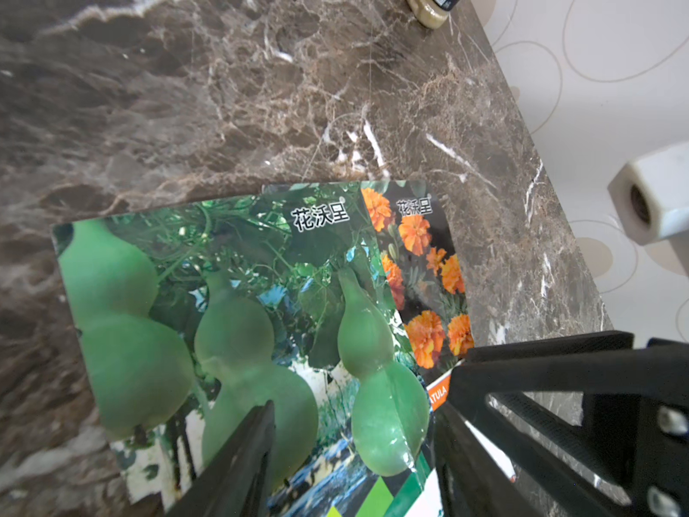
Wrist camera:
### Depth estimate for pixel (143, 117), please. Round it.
4 inches.

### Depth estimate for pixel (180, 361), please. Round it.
4 inches.

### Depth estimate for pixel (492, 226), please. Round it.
9 inches.

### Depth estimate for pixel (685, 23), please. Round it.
10 inches.

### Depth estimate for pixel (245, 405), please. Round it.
4 inches.

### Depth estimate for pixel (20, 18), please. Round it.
4 inches.

